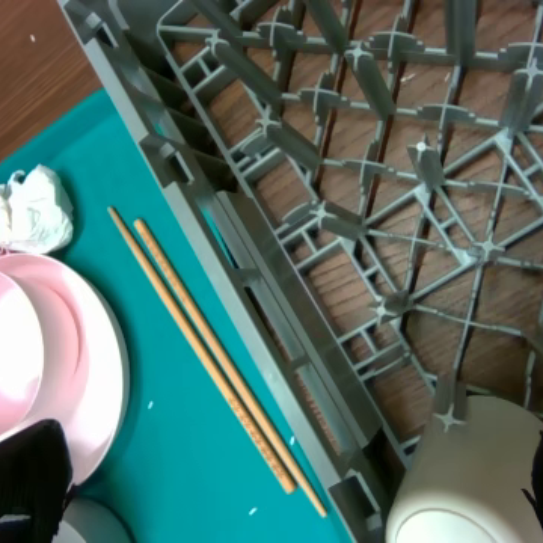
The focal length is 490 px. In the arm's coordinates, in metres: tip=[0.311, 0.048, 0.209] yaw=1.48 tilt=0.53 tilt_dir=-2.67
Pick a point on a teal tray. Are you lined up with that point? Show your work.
Teal tray: at (184, 480)
Going straight down, the gripper lands at: (402, 332)
Gap right in the picture ≈ -0.153 m
Gap up in the picture ≈ -0.113 m
Picture right, in the arm's axes = (cos(yaw), sin(yaw)) = (cos(1.48), sin(1.48)) = (0.091, 0.996)
Picture up, in the arm's axes = (-sin(yaw), cos(yaw)) = (-0.996, 0.091)
Move = gap right · picture right + gap up · picture up = -0.153 · (0.091, 0.996) + (-0.113) · (-0.996, 0.091) = (0.099, -0.163) m
Goal = tip + move = (0.311, 0.048) + (0.099, -0.163) = (0.410, -0.115) m
Length of the move = √(0.099² + (-0.163)²) = 0.191 m
Lined up (within 0.02 m)? 0.191 ≥ 0.02, so no
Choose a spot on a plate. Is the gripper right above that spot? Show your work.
Plate: at (89, 420)
Going straight down, the gripper lands at: (402, 332)
Gap right in the picture ≈ -0.230 m
Gap up in the picture ≈ -0.076 m
Picture right, in the arm's axes = (cos(yaw), sin(yaw)) = (cos(1.48), sin(1.48)) = (0.091, 0.996)
Picture up, in the arm's axes = (-sin(yaw), cos(yaw)) = (-0.996, 0.091)
Move = gap right · picture right + gap up · picture up = -0.230 · (0.091, 0.996) + (-0.076) · (-0.996, 0.091) = (0.055, -0.236) m
Goal = tip + move = (0.311, 0.048) + (0.055, -0.236) = (0.366, -0.188) m
Length of the move = √(0.055² + (-0.236)²) = 0.242 m
Lined up (within 0.02 m)? 0.242 ≥ 0.02, so no
